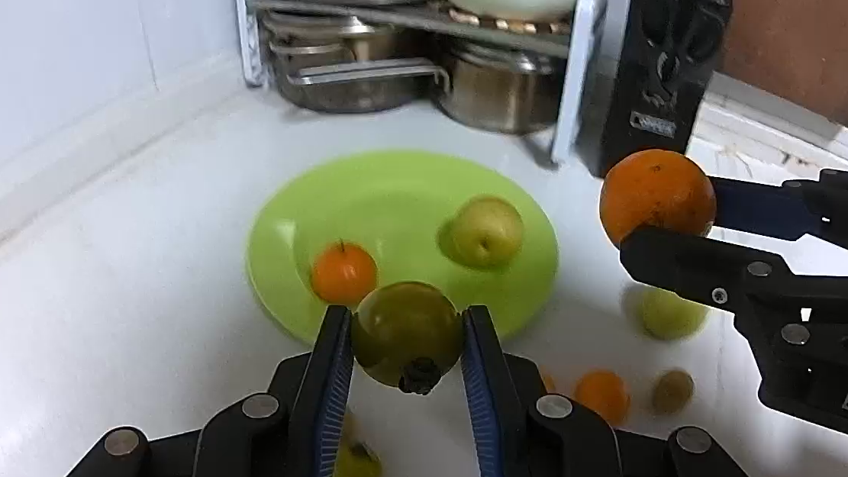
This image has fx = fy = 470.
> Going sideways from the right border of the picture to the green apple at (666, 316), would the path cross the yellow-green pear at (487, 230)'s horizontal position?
no
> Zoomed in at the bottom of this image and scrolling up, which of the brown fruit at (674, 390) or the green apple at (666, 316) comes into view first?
the brown fruit
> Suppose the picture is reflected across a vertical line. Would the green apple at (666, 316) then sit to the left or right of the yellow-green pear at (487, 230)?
left
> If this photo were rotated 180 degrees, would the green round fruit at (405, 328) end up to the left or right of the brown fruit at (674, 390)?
right
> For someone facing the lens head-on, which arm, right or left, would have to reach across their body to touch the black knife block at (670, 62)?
right
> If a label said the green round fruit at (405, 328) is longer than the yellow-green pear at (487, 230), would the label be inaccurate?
yes
